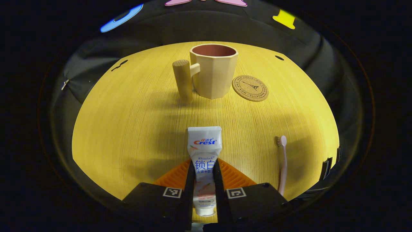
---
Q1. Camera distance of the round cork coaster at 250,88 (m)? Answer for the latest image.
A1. 0.219

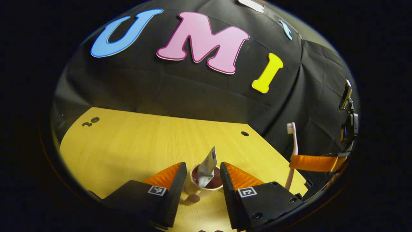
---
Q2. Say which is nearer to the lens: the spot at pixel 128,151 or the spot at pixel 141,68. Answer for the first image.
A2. spot at pixel 128,151

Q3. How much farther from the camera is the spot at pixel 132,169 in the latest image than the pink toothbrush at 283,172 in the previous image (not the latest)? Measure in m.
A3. 0.078

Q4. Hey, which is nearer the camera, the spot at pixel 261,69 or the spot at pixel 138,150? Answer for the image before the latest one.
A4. spot at pixel 138,150

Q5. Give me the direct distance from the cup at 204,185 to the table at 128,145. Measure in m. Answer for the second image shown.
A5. 0.281

